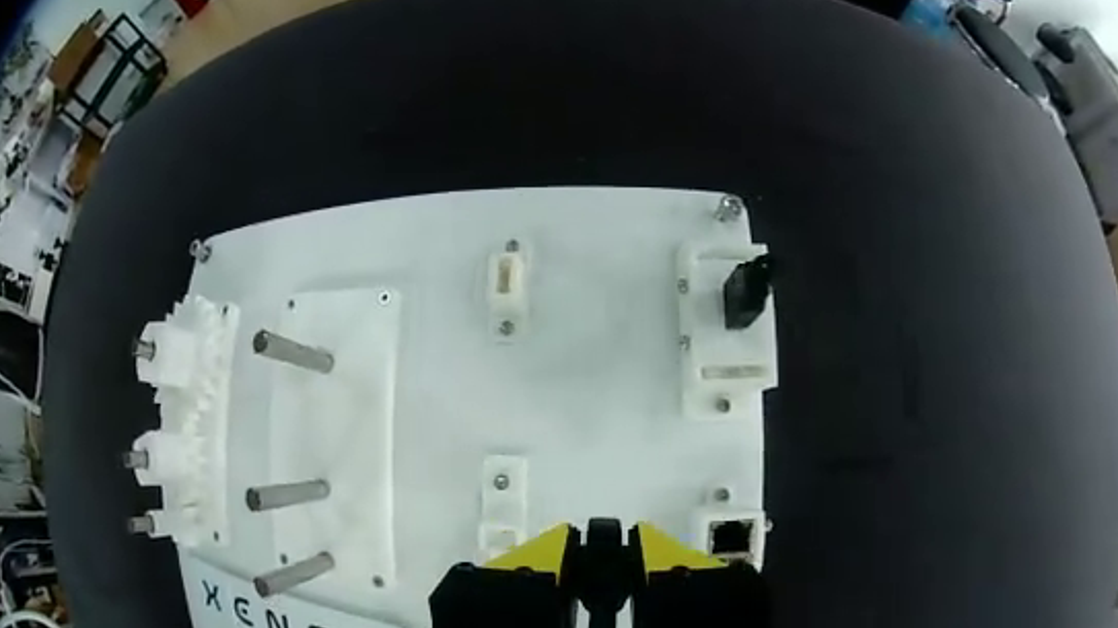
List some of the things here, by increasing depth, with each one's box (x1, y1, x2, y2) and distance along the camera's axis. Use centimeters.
1. metal rod: [245, 480, 329, 513]; 9.4 cm
2. metal rod: [253, 329, 334, 373]; 10.3 cm
3. metal rod: [253, 552, 336, 599]; 10.8 cm
4. black plug: [723, 253, 772, 332]; 11.5 cm
5. white plastic socket block: [692, 504, 766, 570]; 13.3 cm
6. white plastic socket block: [675, 241, 778, 420]; 13.8 cm
7. white plastic bracket: [478, 455, 527, 562]; 14.2 cm
8. white plastic socket block: [488, 241, 529, 342]; 14.8 cm

